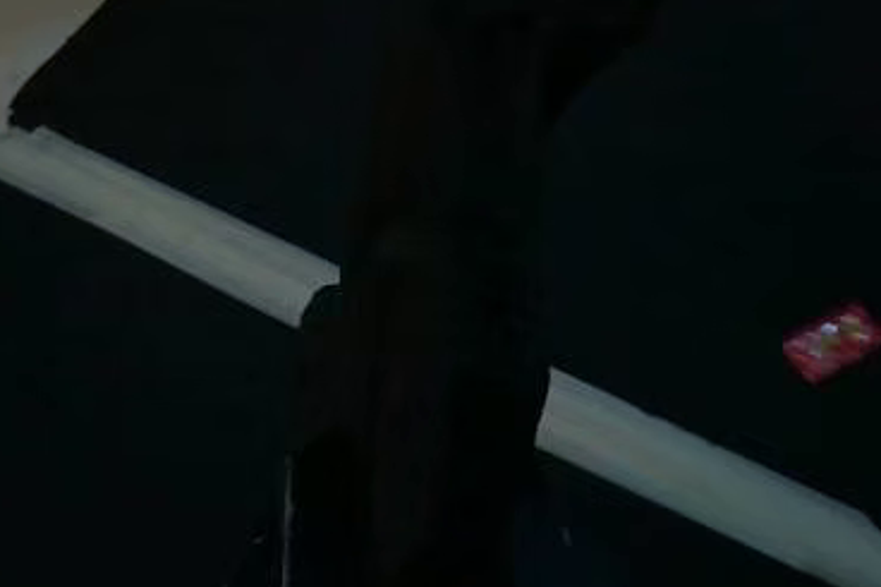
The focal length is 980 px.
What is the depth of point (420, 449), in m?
0.08
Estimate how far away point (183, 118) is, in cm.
96.0
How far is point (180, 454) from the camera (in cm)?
80.3
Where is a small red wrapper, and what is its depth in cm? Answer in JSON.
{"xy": [836, 343], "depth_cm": 78.5}
